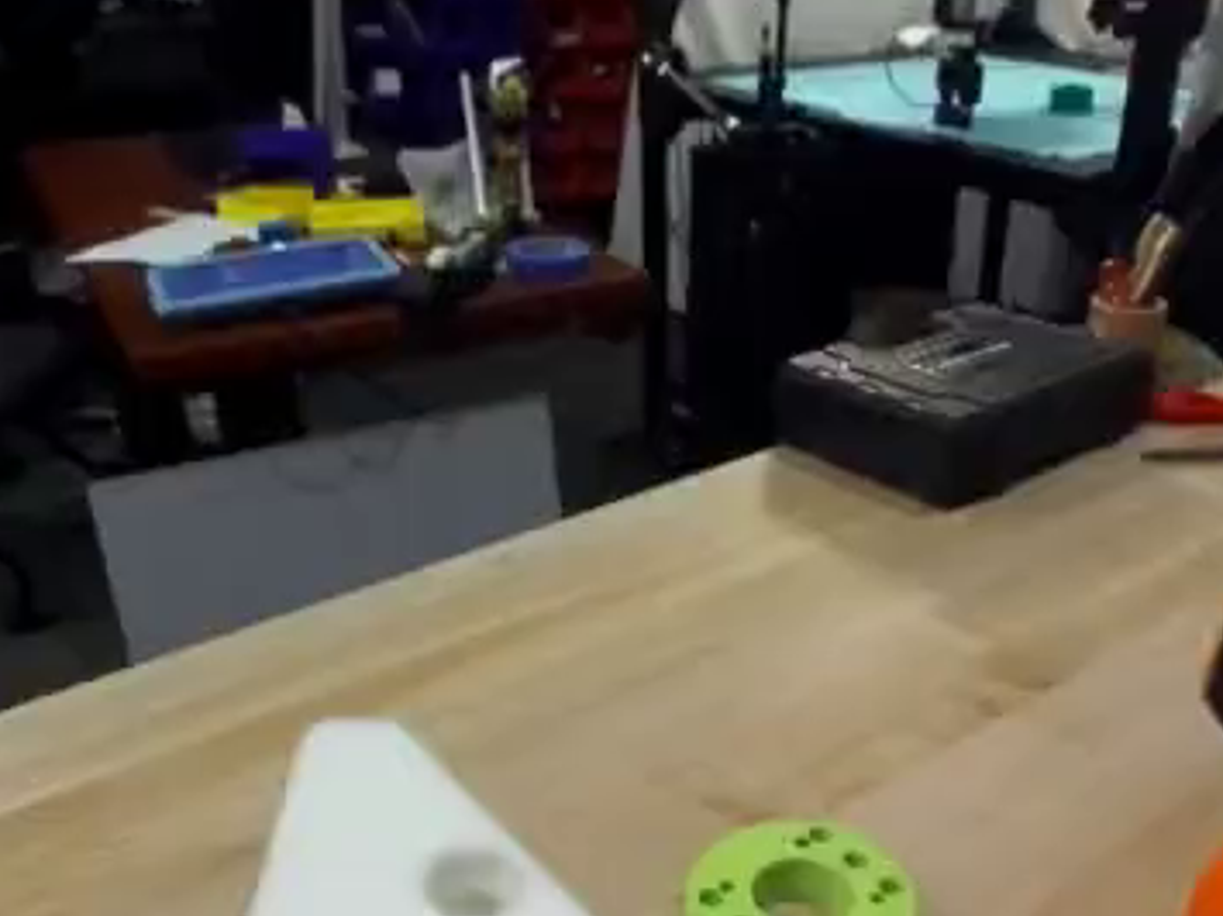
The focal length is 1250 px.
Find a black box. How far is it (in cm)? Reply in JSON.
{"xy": [945, 414], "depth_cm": 79.0}
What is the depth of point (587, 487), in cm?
296.5
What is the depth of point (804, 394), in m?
0.871
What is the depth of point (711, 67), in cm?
282.4
